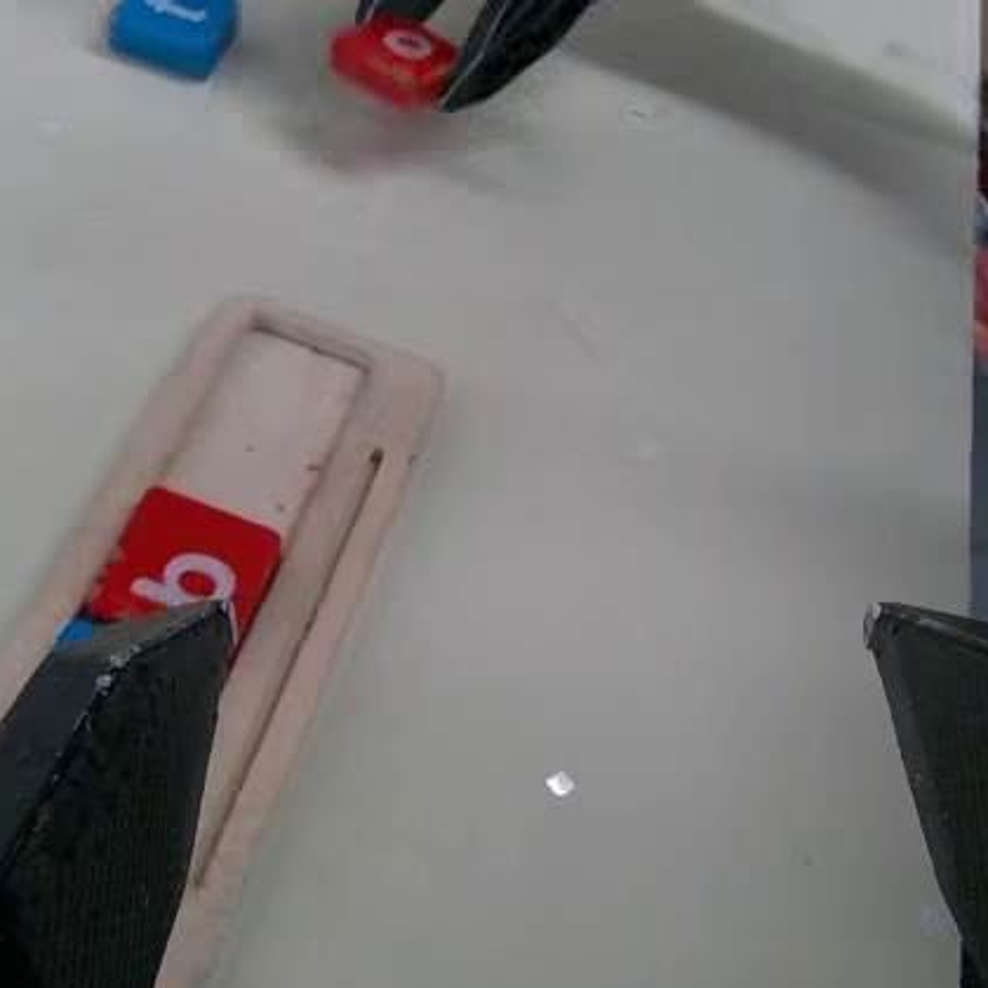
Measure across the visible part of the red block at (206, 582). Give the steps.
True span ~ 3.1 cm
Edge pixels: (118, 547), (260, 604)
Span in pixels = sqrt((260 - 118)**2 + (604 - 547)**2) = 153 px
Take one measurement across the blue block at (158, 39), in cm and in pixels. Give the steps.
True span ~ 3.5 cm
Edge pixels: (109, 39), (234, 39)
Span in pixels = 234 - 109 = 125 px
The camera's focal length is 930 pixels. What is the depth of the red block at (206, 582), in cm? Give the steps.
Depth = focal length * true span / span in pixels = 930 * 3.1 / 153 = 18.8 cm
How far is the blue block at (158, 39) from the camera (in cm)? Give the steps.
Depth = focal length * true span / span in pixels = 930 * 3.5 / 125 = 26.0 cm
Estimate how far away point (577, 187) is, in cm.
28.7
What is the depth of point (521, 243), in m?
0.27
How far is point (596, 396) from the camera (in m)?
0.25
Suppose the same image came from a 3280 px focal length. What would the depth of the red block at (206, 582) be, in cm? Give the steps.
Depth = focal length * true span / span in pixels = 3280 * 3.1 / 153 = 66.5 cm
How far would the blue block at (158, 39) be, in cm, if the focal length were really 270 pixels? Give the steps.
Depth = focal length * true span / span in pixels = 270 * 3.5 / 125 = 7.6 cm
